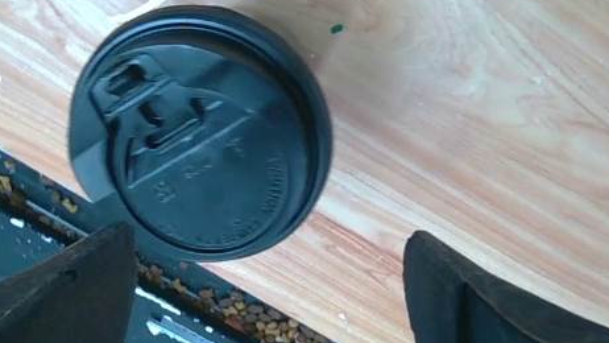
Question: i need the depth for the black lid at (201, 124)
Report lengths in inches. No need to be exact. Digits only.
Answer: 7

Question: Does the end effector need a leftward or rightward shift to align with the black lid at (201, 124)?
Answer: left

